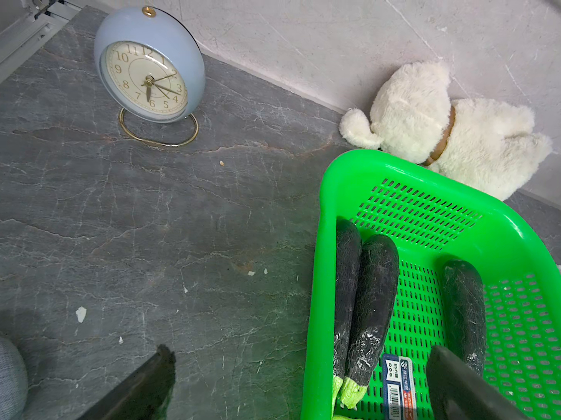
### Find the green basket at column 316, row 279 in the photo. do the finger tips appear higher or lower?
lower

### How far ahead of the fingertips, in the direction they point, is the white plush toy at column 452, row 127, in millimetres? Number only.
309

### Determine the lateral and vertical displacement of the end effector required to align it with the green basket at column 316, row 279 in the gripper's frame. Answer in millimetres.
right 10, then down 21

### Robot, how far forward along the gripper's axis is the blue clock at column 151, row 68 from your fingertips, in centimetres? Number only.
19.5

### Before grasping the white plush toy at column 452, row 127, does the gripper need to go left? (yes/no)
no

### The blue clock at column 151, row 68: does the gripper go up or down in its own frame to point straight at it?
up

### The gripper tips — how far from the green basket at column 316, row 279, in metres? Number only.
0.076

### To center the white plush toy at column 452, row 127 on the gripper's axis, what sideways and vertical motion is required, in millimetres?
right 209, then up 34

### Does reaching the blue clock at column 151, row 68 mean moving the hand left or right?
left

